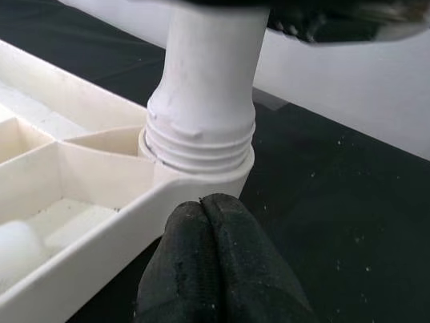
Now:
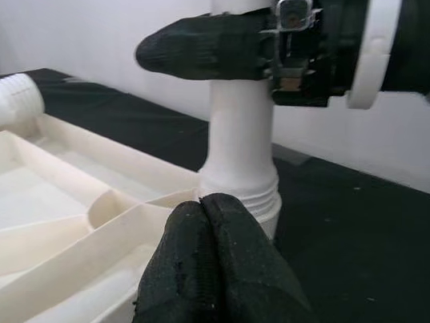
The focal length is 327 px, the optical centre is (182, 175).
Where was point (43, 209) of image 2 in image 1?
out of view
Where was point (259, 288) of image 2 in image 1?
on the gripper
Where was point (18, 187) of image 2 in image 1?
out of view
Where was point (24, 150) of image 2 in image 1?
out of view
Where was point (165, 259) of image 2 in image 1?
on the gripper
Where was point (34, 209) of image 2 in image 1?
out of view
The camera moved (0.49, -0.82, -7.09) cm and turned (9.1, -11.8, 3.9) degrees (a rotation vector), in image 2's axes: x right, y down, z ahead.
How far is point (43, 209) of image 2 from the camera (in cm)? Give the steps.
In image 1: out of view, so can't triangulate
Depth ≈ 27.7 cm
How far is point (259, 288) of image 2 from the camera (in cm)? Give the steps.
In image 1: it moves with the camera, so can't triangulate
Depth ≈ 5.9 cm
